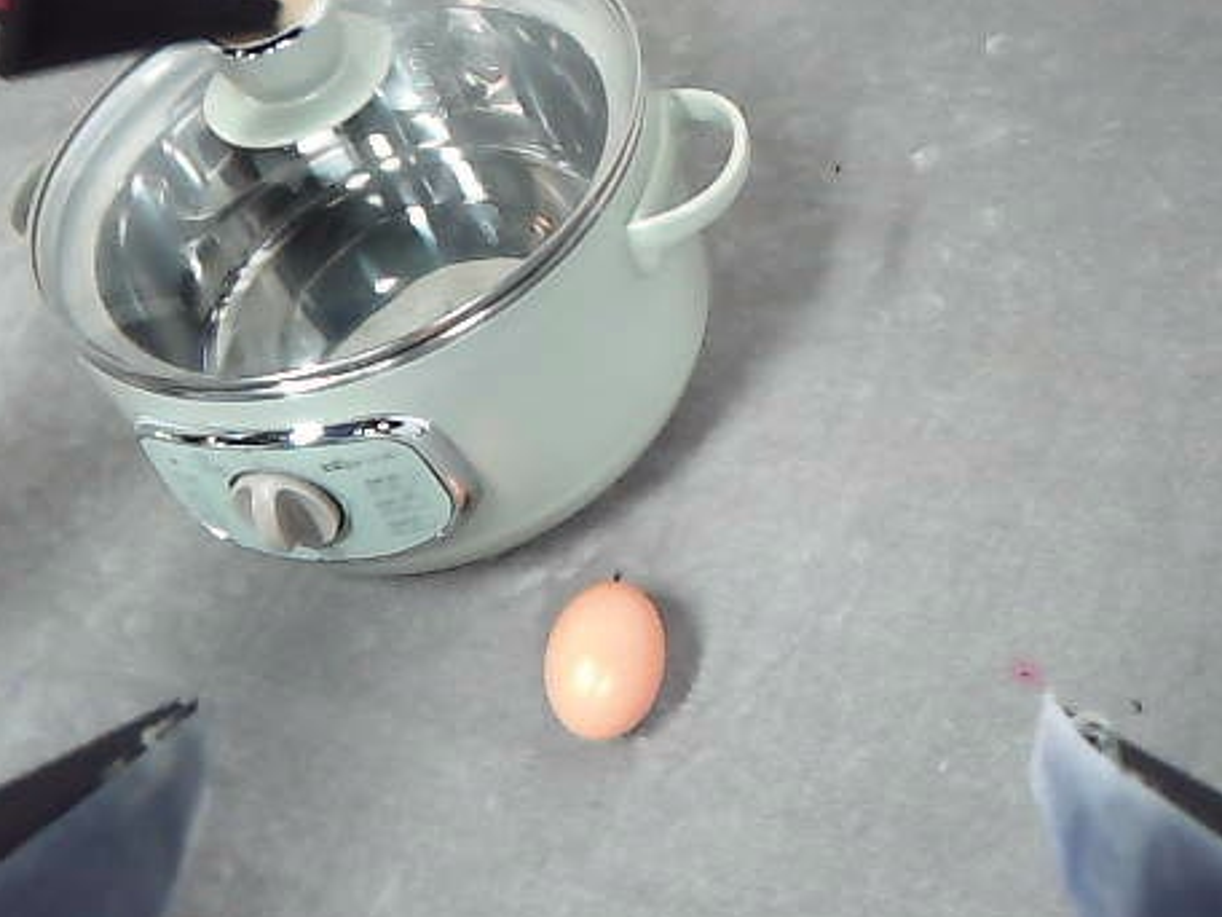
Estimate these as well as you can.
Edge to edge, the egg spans 4.1 cm.
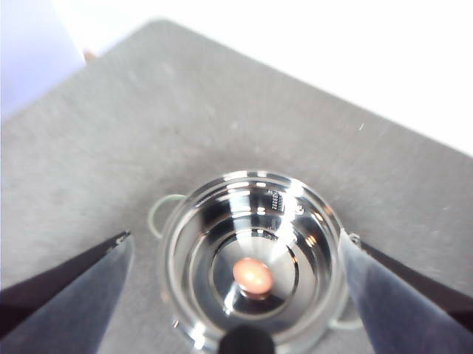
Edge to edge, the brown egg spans 6.3 cm.
